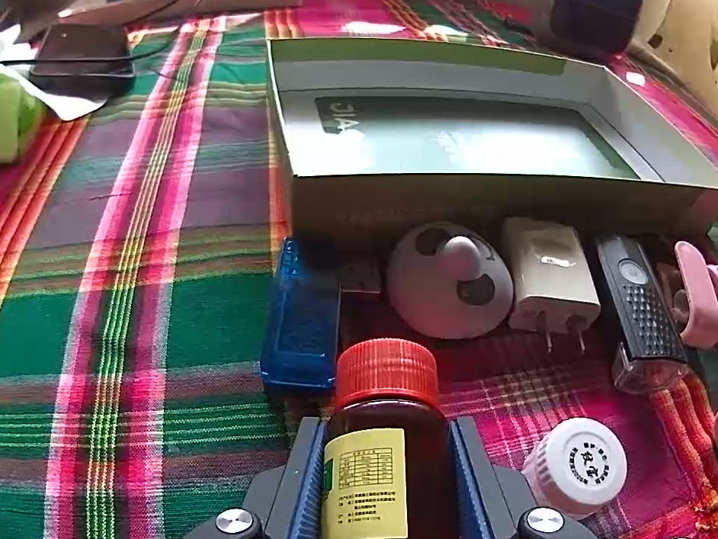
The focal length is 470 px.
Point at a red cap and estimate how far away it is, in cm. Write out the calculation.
Pixel: (378, 368)
Endpoints: (336, 375), (436, 372)
Span in the image = √((436 − 336)² + (375 − 372)²) = 100 px
Real span ≈ 2.5 cm
Depth = focal length × real span ÷ span in the image = 470 × 2.5 ÷ 100 = 11.8 cm
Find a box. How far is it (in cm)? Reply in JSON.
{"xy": [395, 134], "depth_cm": 23.3}
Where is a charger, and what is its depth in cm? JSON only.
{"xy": [556, 292], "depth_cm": 15.2}
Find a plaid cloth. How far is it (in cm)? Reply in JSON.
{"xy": [31, 378], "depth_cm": 12.4}
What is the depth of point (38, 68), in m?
0.204
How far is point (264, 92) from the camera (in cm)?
25.3
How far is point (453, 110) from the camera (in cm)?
26.2
